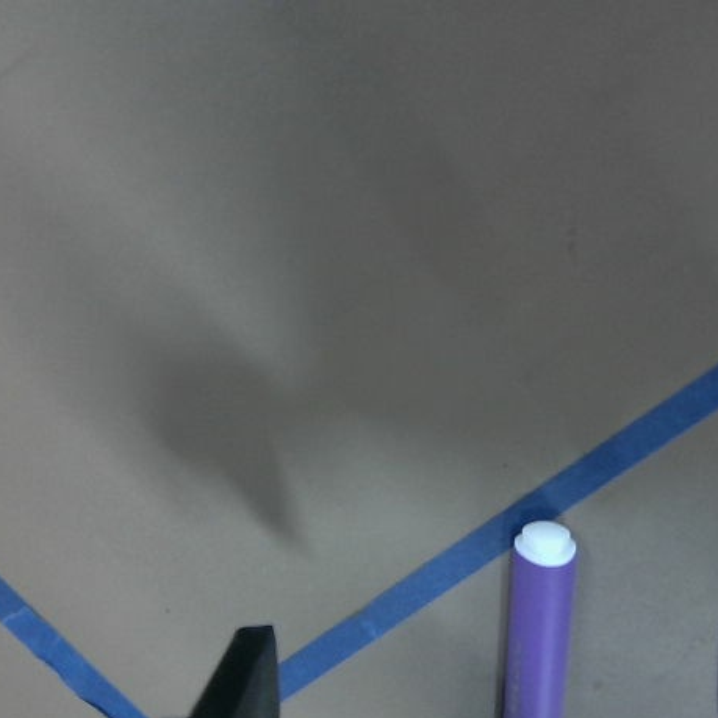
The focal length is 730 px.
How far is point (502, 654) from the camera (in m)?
0.196
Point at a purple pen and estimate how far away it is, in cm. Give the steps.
Pixel: (543, 577)
Opposite edges: (509, 634), (568, 638)
Apparent size = √((568 − 509)² + (638 − 634)²) = 59 px
Actual size ≈ 1.5 cm
Depth = focal length × actual size ÷ apparent size = 730 × 1.5 ÷ 59 = 18.6 cm
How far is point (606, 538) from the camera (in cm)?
18.7
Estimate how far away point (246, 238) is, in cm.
16.5
